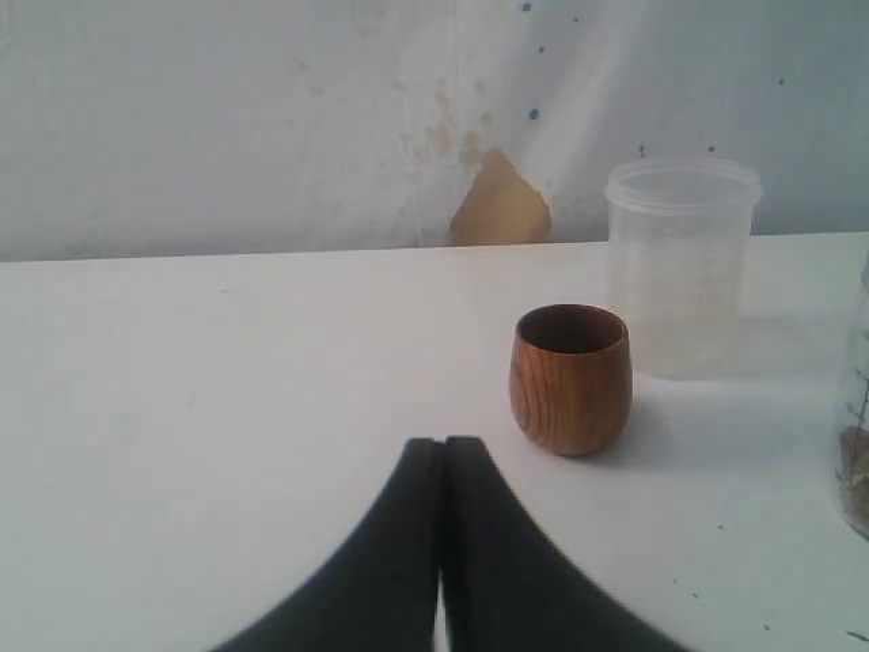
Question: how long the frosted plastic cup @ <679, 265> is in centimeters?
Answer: 16.9 cm.

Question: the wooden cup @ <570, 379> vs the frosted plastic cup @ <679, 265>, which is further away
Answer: The frosted plastic cup.

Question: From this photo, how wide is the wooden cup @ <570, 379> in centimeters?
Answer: 7.3 cm.

